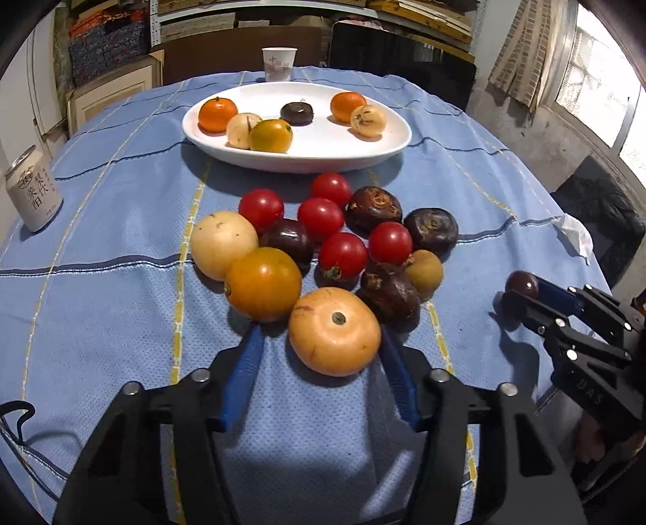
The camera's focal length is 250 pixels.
Query: distance the point at 129,271 and the point at 296,424
In cm, please. Tell me briefly.
Result: Close to 14.6 cm.
Query: Please tell me the depth of the point at 417,317 as seen from the camera. In cm, please. Tell me briefly.
Result: Approximately 12.0 cm.
Query: Checking: how far is the point at 296,424 from my camera right now? In cm, please. Tell me briefly.
Result: Depth: 10.2 cm.
